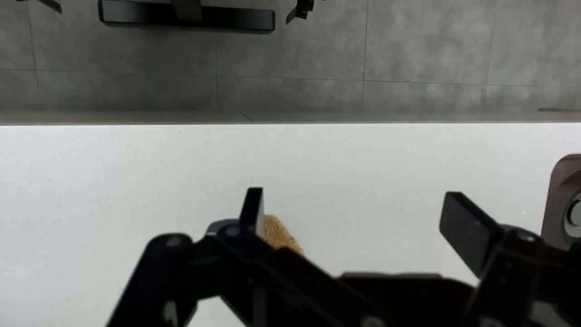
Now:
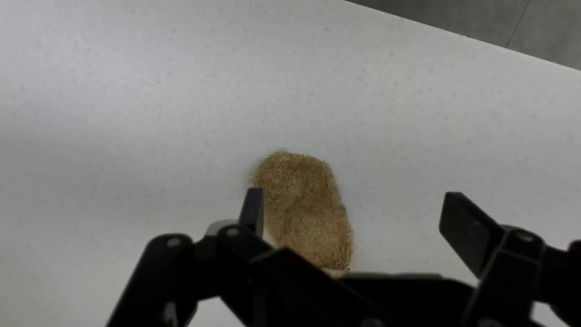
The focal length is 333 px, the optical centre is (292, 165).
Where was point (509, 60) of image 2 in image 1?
[349, 128]
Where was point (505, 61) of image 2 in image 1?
[348, 129]
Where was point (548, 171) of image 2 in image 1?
[392, 176]
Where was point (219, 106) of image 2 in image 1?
[197, 205]
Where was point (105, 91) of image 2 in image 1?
[116, 222]
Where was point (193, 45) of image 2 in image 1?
[171, 174]
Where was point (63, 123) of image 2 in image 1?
[88, 253]
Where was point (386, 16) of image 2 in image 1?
[278, 125]
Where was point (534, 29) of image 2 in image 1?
[377, 61]
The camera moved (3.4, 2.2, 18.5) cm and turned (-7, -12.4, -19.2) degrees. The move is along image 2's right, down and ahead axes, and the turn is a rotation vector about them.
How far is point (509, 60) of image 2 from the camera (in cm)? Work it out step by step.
In image 1: (349, 128)
Lens distortion: small
With the camera's turn undone = (349, 128) rotated by (7, 12.4, 19.2) degrees = (445, 118)
Shift in x = 445 - 509 = -64 px
Pixels from centre = 445 - 292 = 153 px
Depth = (focal length * move right - pixels from centre * move ahead) / shift = (333 * 3.4 - 153 * 18.5) / (-64) = (1132.2 - 2830.5) / (-64) = -1698.3 / (-64) = 26.5 cm
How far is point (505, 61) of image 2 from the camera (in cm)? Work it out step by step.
In image 1: (348, 129)
Lens distortion: small
With the camera's turn undone = (348, 129) rotated by (7, 12.4, 19.2) degrees = (444, 119)
Shift in x = 444 - 505 = -61 px
Pixels from centre = 444 - 292 = 152 px
Depth = (focal length * move right - pixels from centre * move ahead) / shift = (333 * 3.4 - 152 * 18.5) / (-61) = (1132.2 - 2812) / (-61) = -1679.8 / (-61) = 27.5 cm
